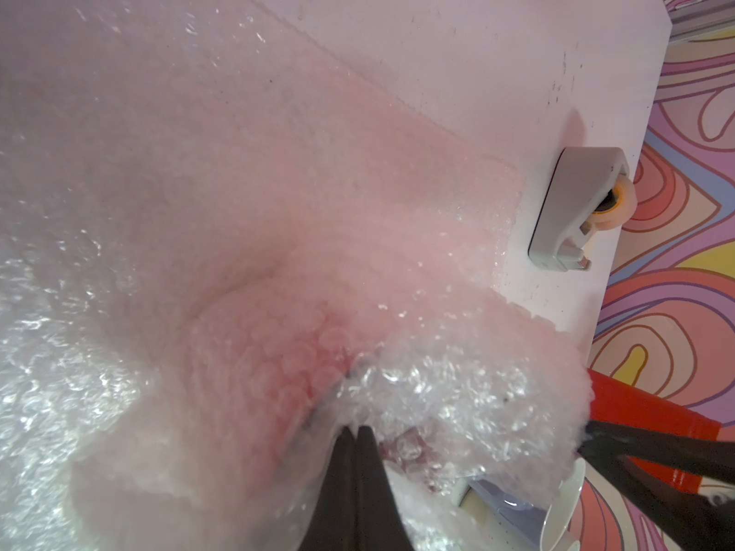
[request] Tell me if the point at (26, 403) is nearer to the camera than 5 centimeters. Write 1 for yes and 0 for no.
[reply] 0
[request] does the point at (184, 41) sit further than 5.7 centimeters away from the lens
Write 1 for yes and 0 for no.
[reply] 1
[request] Depth reading at the point at (521, 124) (cm)? Digits only.
[reply] 27.4
